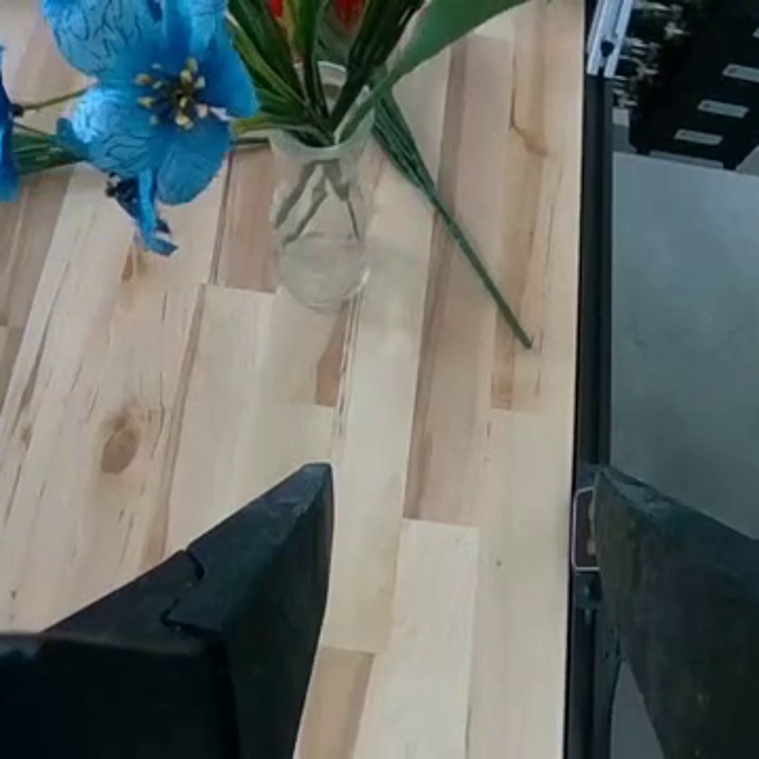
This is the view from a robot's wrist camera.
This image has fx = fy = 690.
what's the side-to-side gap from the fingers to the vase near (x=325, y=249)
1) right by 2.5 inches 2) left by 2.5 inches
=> 2)
